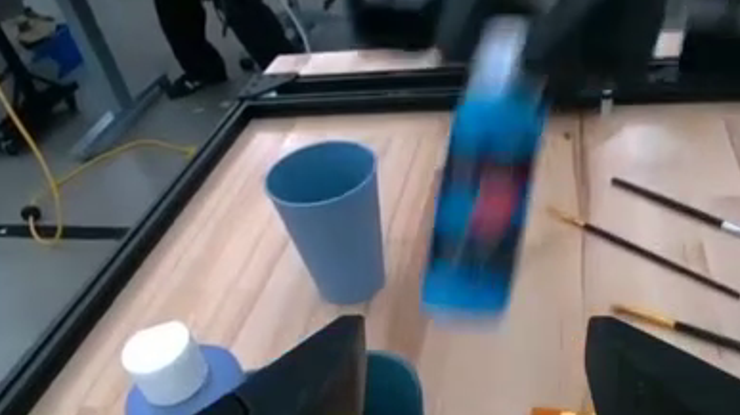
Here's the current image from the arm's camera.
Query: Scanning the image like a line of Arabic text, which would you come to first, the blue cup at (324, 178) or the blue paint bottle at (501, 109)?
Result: The blue paint bottle
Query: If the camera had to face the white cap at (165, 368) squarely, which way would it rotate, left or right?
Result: Left
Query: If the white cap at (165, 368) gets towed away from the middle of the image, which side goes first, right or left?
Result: Left
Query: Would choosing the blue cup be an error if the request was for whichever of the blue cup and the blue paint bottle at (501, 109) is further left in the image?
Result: No
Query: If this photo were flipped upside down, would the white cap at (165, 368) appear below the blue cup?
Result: No
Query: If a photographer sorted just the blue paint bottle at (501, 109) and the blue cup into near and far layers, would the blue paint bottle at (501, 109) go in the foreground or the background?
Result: The foreground
